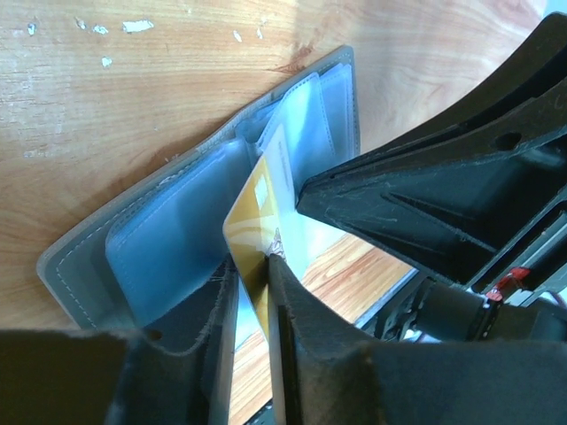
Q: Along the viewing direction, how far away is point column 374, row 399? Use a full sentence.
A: Along the camera's viewing axis, point column 374, row 399 is 32 millimeters out.
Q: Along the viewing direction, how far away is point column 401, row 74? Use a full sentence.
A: Along the camera's viewing axis, point column 401, row 74 is 239 millimeters out.
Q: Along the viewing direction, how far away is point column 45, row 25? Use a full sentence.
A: Along the camera's viewing axis, point column 45, row 25 is 83 millimeters out.
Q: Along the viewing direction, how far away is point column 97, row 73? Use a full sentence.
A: Along the camera's viewing axis, point column 97, row 73 is 95 millimeters out.
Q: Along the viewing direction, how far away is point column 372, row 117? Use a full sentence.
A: Along the camera's viewing axis, point column 372, row 117 is 225 millimeters out.
